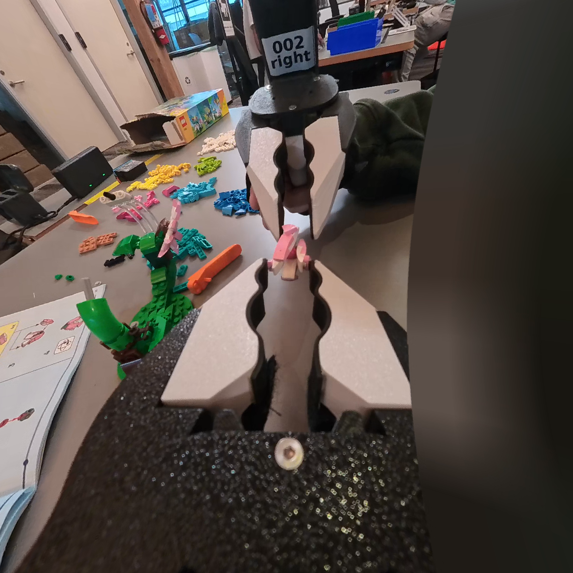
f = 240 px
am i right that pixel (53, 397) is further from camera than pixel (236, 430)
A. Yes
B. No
A. Yes
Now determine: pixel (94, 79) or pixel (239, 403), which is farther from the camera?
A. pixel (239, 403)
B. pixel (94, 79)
B. pixel (94, 79)
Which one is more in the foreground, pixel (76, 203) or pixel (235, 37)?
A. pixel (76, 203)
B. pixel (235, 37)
A. pixel (76, 203)
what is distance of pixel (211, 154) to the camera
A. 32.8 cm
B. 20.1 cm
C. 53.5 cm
C. 53.5 cm
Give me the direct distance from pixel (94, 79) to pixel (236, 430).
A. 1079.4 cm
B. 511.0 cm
B. 511.0 cm
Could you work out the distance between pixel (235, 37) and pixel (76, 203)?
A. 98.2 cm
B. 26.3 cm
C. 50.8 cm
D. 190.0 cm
D. 190.0 cm
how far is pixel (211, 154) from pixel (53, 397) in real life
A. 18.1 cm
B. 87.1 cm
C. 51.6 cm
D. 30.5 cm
C. 51.6 cm
